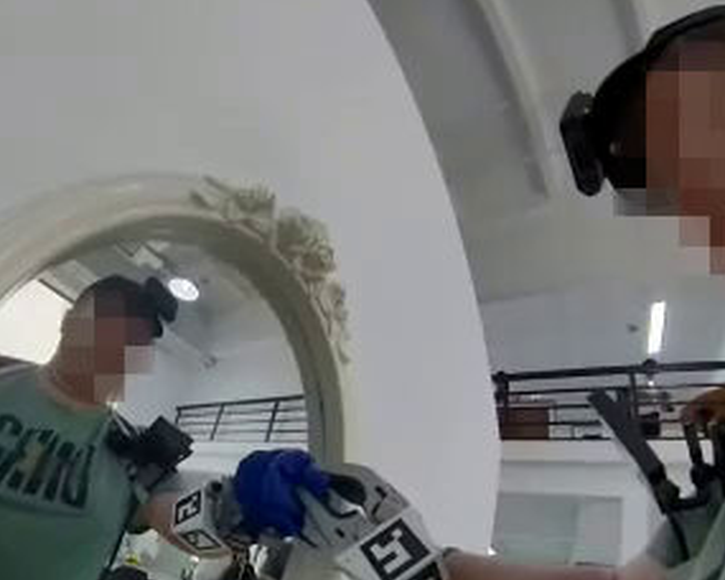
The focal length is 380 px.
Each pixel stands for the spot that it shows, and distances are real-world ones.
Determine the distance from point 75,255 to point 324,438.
~38.8 centimeters.
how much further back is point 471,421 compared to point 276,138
~72.9 centimeters.
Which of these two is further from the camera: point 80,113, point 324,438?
Point 324,438.
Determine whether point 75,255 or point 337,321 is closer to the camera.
Point 75,255.
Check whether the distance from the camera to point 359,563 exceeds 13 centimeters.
Yep.
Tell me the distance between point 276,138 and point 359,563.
~55.2 centimeters.
